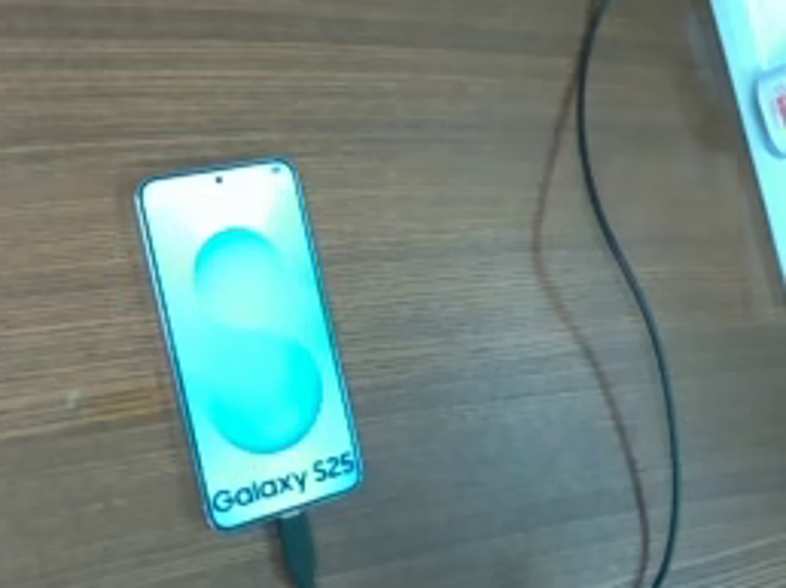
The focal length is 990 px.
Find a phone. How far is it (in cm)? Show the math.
Pixel: (223, 214)
Edge pixels: (212, 168), (287, 510)
Span in the image = √((287 - 212)² + (510 - 168)²) = 350 px
Real span ≈ 14.7 cm
Distance = focal length × real span / span in the image = 990 × 14.7 / 350 = 41.6 cm
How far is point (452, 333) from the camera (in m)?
0.471
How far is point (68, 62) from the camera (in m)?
0.400
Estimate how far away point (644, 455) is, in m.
0.518
